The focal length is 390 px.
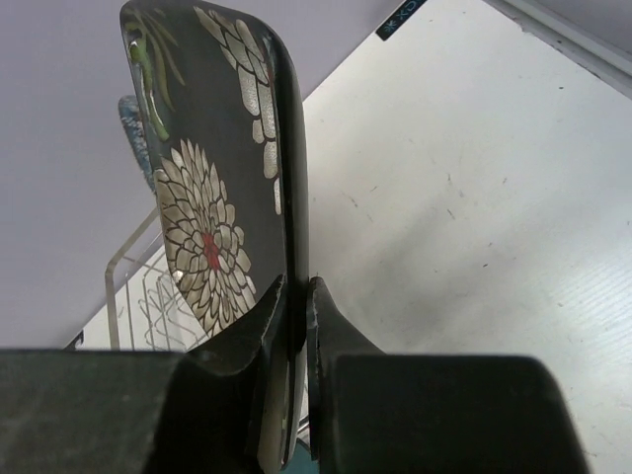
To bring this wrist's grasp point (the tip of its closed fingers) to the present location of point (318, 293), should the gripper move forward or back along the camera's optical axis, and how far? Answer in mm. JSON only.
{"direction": "back", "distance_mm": 27}

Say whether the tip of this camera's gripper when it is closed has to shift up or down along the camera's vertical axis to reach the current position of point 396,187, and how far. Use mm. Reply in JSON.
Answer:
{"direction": "up", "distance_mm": 86}

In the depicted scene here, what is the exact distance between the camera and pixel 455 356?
35 mm

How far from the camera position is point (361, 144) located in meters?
0.535

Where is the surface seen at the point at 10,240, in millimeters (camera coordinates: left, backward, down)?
(518, -646, -4)

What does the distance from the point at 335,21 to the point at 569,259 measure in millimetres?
451

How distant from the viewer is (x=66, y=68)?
0.487 meters

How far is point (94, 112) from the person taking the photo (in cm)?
54.1

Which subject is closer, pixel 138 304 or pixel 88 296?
pixel 138 304

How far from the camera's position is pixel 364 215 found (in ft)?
1.631

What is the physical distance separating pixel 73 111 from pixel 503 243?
57.2 cm

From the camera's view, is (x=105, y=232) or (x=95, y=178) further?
(x=105, y=232)

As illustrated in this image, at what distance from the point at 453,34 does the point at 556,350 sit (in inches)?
15.65

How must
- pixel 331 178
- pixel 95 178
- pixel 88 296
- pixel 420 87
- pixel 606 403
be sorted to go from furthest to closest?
1. pixel 88 296
2. pixel 95 178
3. pixel 331 178
4. pixel 420 87
5. pixel 606 403

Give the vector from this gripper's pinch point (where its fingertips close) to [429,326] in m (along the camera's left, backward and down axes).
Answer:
(-0.125, -0.257, 0.071)

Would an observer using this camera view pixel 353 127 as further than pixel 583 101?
Yes

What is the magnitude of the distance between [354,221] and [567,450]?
1.571 ft

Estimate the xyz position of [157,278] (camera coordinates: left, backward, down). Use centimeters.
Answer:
(31.1, -75.3, 7.1)

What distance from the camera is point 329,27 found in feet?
1.860

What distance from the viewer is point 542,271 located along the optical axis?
0.356m

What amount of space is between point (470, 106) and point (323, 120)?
0.225 meters

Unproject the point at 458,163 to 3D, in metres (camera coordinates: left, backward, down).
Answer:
(-0.162, -0.438, -0.090)

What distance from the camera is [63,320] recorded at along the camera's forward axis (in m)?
0.852

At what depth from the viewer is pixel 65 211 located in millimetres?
646

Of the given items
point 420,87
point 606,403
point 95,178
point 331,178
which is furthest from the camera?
point 95,178

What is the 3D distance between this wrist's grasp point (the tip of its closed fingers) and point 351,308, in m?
0.331

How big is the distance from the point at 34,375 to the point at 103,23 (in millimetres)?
564
